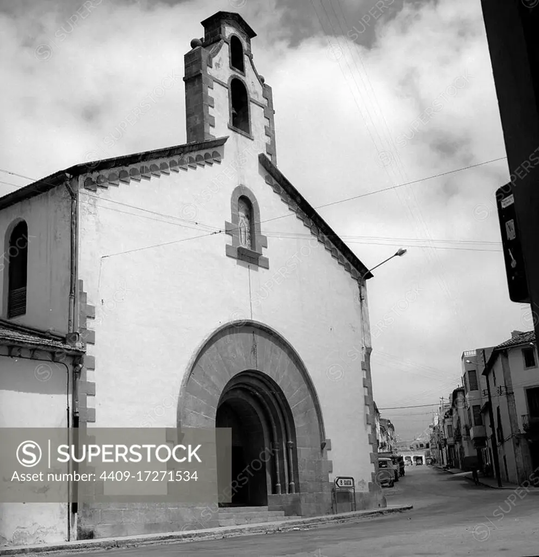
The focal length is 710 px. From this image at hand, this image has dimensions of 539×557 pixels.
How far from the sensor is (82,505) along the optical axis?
1348cm

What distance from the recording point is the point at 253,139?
2077 cm

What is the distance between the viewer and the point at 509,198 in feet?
8.67

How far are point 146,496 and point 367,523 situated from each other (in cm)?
549

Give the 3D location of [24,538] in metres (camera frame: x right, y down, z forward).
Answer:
(-4.33, 4.59, 12.50)

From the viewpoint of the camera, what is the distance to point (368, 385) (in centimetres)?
2252

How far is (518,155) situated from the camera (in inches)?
91.4

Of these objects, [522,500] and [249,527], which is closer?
[249,527]

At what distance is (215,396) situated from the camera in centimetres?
1716

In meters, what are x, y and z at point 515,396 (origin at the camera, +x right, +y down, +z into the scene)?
(14.58, 6.97, 41.94)

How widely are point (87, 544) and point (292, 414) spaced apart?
26.5 ft

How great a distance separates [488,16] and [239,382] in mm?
16563

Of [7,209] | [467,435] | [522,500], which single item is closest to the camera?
[7,209]

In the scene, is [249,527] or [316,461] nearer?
[249,527]

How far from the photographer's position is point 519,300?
2.50m

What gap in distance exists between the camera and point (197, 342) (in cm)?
1692

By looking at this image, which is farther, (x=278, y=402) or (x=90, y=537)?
(x=278, y=402)

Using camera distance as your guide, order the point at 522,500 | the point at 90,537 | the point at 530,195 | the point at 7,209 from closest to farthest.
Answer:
the point at 530,195
the point at 90,537
the point at 7,209
the point at 522,500

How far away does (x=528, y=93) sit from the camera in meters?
2.24

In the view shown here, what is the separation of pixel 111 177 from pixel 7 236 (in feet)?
10.1

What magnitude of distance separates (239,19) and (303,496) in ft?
45.7

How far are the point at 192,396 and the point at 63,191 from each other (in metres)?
5.46

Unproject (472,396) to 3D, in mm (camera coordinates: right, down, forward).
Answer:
(19418, 11271, 67812)
